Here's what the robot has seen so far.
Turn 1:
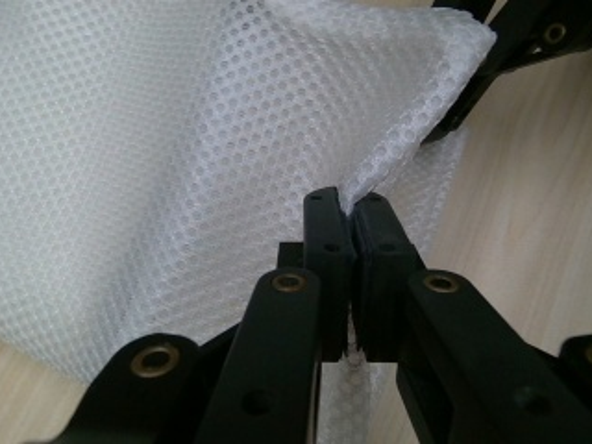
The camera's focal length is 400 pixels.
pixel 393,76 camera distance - 0.12 m
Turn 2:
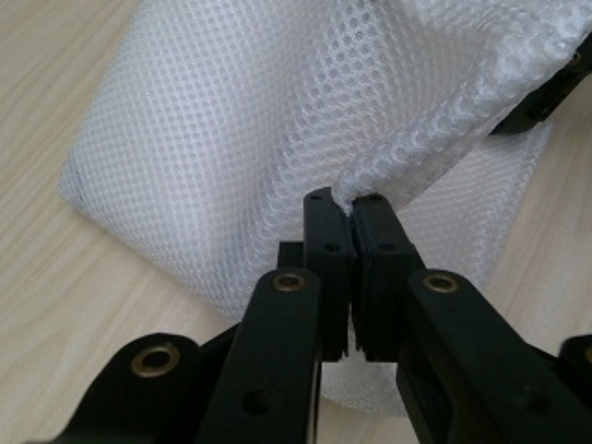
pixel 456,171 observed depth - 0.18 m
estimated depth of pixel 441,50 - 0.10 m
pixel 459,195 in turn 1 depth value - 0.17 m
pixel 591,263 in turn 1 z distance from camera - 0.15 m
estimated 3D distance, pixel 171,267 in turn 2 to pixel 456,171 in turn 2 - 0.13 m
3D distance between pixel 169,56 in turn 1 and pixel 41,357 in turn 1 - 0.12 m
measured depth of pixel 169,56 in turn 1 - 0.15 m
